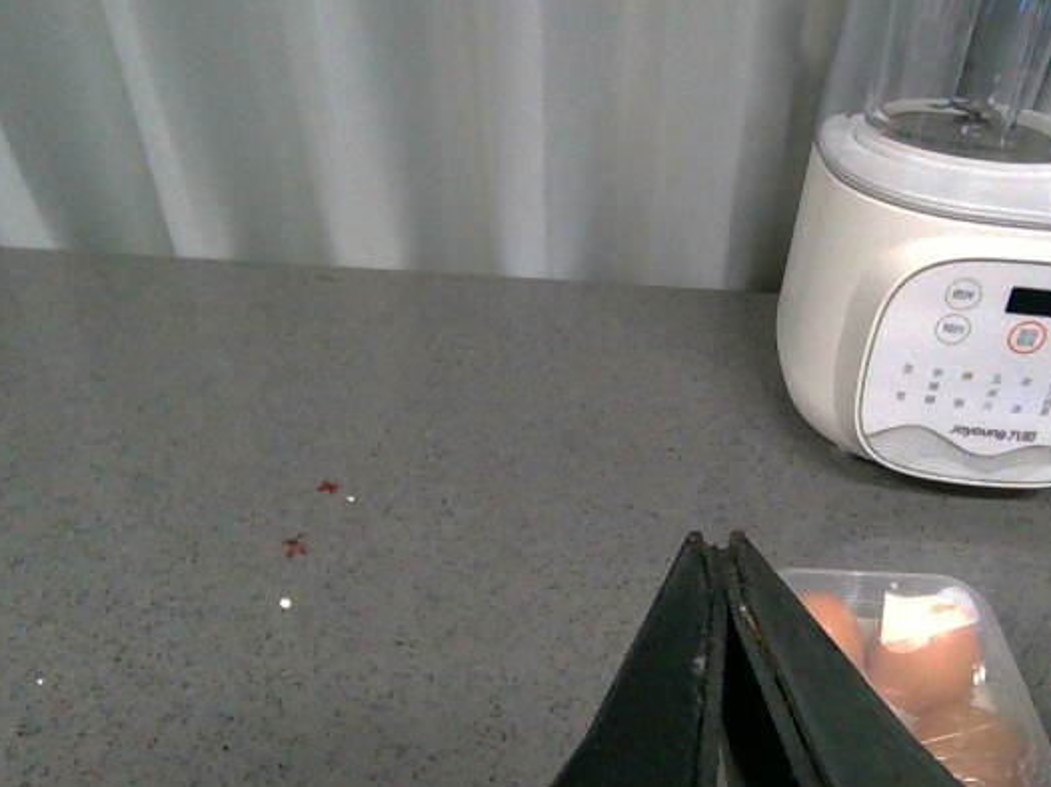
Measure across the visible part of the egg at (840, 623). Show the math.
True span: about 2.9 cm
Edge pixels: (813, 592), (864, 651)
Span in pixels = sqrt((864 - 813)^2 + (651 - 592)^2) = 78 px
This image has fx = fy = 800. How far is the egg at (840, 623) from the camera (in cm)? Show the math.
Depth = focal length * true span / span in pixels = 800 * 2.9 / 78 = 29.7 cm
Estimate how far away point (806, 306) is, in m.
0.47
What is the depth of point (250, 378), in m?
0.53
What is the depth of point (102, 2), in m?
0.58
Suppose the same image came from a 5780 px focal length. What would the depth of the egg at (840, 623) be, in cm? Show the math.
Depth = focal length * true span / span in pixels = 5780 * 2.9 / 78 = 214.9 cm
